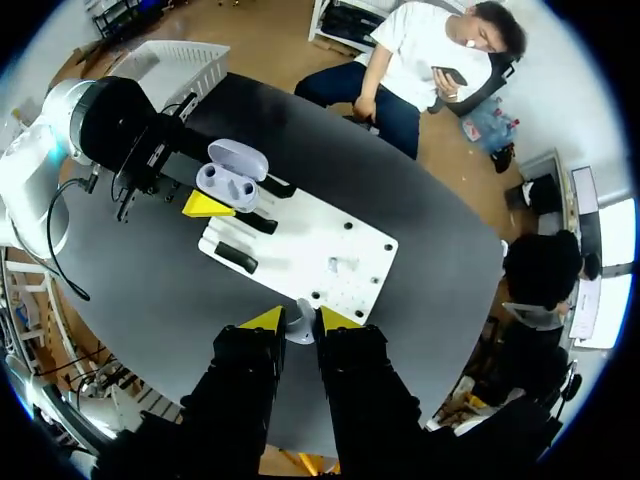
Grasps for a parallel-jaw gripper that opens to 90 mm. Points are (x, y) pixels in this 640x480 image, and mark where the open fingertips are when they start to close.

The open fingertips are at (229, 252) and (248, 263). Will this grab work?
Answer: No

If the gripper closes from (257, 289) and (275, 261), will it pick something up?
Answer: No

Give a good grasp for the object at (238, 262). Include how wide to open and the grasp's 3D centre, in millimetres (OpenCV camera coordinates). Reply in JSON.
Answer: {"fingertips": [[232, 270], [244, 245]], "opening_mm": 42, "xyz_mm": [-104, 37, 302]}

